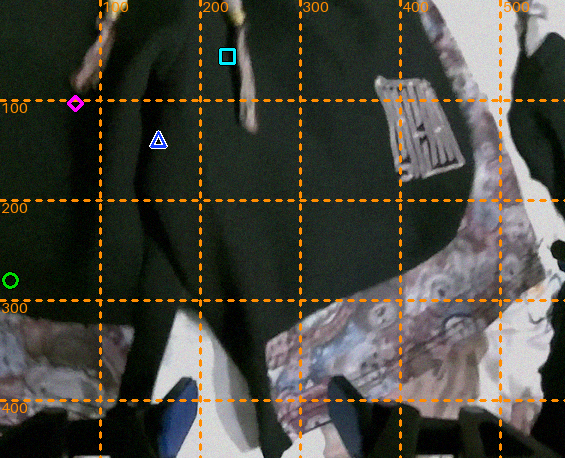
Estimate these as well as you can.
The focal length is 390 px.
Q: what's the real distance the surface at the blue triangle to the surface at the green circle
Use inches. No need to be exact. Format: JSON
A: {"value_in": 4}
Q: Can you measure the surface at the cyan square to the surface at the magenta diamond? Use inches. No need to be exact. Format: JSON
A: {"value_in": 3}
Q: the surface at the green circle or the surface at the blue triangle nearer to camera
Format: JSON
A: {"value": "surface at the green circle"}
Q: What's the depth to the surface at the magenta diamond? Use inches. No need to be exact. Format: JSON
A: {"value_in": 7}
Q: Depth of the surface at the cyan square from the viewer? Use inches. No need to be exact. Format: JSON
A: {"value_in": 8}
